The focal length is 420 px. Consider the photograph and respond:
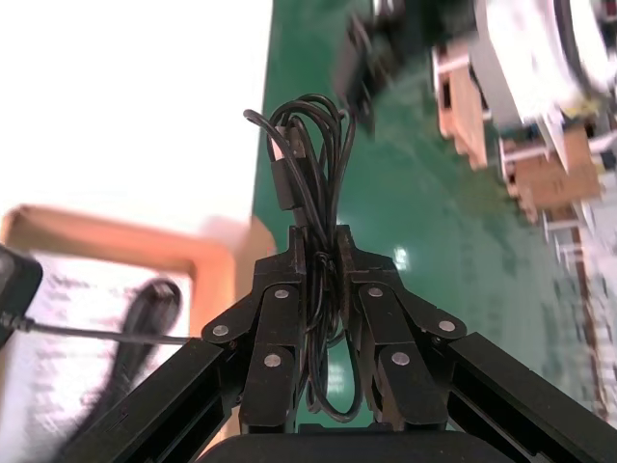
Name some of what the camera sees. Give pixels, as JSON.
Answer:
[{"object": "coiled cord", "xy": [311, 145]}]

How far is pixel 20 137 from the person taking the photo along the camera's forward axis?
12.88 inches

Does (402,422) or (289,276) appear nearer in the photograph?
(402,422)

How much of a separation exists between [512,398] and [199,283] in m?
0.40

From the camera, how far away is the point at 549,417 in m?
0.08

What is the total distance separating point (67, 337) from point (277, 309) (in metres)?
0.32

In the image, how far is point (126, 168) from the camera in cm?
40.1

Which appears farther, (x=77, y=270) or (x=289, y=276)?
(x=77, y=270)

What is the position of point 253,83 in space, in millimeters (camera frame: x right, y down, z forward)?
(-76, -202, 573)

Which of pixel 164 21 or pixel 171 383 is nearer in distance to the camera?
pixel 171 383

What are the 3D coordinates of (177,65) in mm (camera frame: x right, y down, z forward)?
(-146, -186, 465)

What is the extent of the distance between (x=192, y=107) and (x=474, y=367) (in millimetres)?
454

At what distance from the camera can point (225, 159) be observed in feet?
1.68

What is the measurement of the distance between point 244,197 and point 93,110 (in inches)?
8.06

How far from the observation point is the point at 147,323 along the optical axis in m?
0.41

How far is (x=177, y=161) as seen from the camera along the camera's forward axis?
453 mm

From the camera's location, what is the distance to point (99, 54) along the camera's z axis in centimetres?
39.0

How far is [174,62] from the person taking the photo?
464 millimetres
